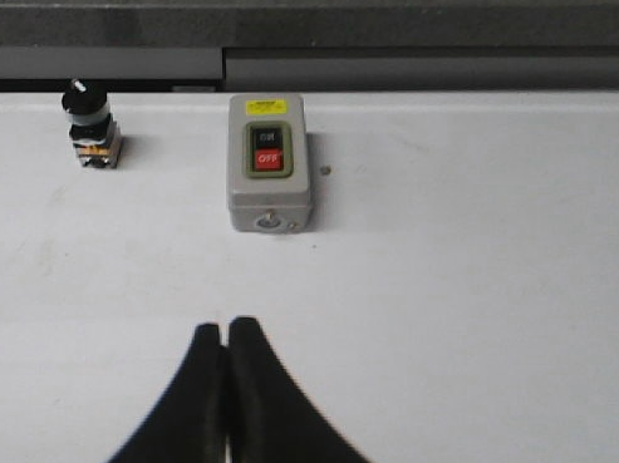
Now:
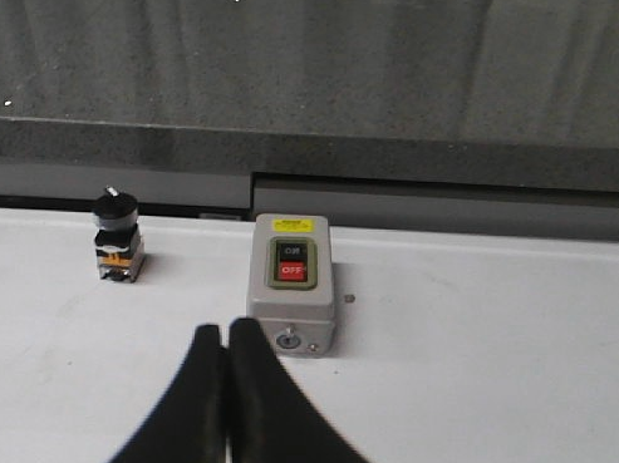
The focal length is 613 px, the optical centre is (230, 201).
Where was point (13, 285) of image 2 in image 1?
out of view
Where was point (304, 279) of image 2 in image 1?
[280, 166]
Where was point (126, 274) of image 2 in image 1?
[106, 161]
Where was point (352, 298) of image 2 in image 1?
[327, 169]
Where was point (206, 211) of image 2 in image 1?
[178, 84]
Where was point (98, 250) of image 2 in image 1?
[75, 143]
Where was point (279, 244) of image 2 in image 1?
[254, 130]
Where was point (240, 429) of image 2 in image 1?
on the gripper
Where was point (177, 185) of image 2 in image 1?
[146, 61]
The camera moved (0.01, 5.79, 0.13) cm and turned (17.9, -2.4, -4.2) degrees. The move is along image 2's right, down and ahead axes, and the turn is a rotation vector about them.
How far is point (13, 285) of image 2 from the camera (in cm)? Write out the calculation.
In image 1: out of view, so can't triangulate
Depth by eye ≈ 47.8 cm
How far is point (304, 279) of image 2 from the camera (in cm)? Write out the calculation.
In image 1: (280, 166)
Lens distortion: small
Without the rotation = (280, 166) rotated by (-17.9, 2.4, 4.2) degrees = (303, 366)
Disparity in y = 366 − 279 = 87 px
Pixels from centre = 366 − 201 = 165 px
Depth = (focal length × move down − pixels from centre × move ahead) / disparity = (613 × 5.79 − 165 × 0.13) / 87 = (3549.27 − 21.45) / 87 = 3527.82 / 87 = 40.5 cm
